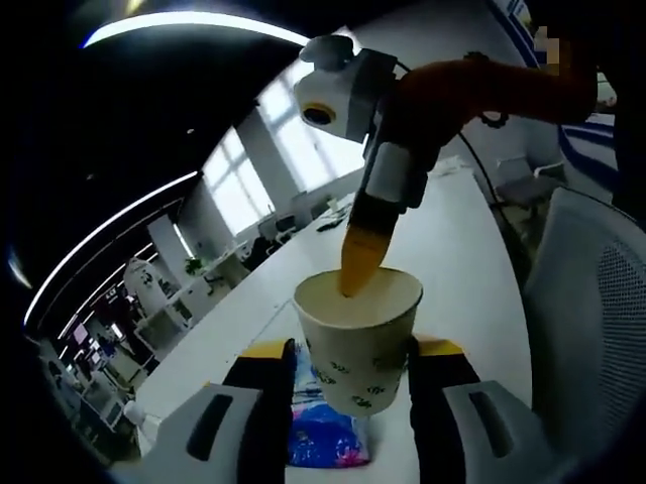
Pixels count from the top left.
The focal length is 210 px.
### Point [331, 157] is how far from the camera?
around 2.51 m

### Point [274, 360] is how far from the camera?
around 0.08 m

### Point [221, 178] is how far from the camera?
around 3.65 m

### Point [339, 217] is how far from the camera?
around 1.27 m

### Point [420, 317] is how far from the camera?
around 0.32 m

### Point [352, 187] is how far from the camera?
around 2.59 m

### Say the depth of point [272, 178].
around 3.05 m

